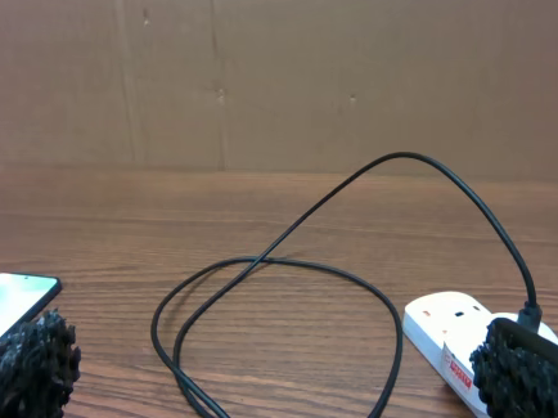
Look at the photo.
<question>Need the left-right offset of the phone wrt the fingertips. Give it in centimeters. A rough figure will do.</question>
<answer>Left 25 cm</answer>
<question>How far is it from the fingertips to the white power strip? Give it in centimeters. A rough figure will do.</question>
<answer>Around 26 cm</answer>
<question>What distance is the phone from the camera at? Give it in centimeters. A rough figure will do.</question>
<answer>Around 38 cm</answer>
